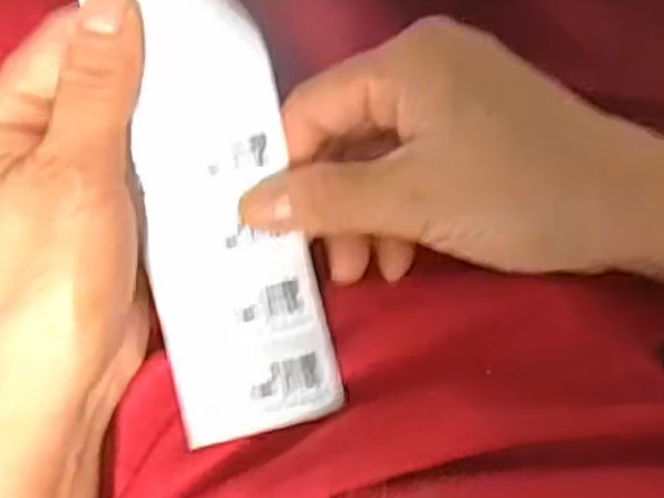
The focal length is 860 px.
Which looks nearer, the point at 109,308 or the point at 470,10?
the point at 109,308

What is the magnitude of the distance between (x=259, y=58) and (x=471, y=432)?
13.1 cm

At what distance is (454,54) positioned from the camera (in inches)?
9.78

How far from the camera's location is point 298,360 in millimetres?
287

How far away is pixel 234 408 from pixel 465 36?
13.9 centimetres

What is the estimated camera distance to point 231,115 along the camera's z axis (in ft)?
0.89

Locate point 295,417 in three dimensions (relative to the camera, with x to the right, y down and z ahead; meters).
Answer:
(-0.012, 0.056, 0.285)

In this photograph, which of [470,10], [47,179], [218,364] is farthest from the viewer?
[470,10]

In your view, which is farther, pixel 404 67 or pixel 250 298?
pixel 250 298

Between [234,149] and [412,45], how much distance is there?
0.211ft

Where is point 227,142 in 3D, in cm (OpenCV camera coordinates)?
(-3.3, -3.4, 27.3)

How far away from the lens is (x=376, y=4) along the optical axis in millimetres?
438

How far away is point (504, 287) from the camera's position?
28.0 cm

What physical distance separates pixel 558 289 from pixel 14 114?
0.18 m

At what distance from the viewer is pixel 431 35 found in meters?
0.25

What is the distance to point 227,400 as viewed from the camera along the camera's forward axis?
0.28m

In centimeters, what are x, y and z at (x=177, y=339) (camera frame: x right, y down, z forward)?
(-5.1, 3.0, 28.4)

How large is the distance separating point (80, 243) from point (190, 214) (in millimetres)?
45

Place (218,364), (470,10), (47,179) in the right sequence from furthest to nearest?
1. (470,10)
2. (218,364)
3. (47,179)

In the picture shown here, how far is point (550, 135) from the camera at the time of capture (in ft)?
0.78

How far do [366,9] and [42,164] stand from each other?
242 millimetres

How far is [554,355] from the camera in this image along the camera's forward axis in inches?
10.40
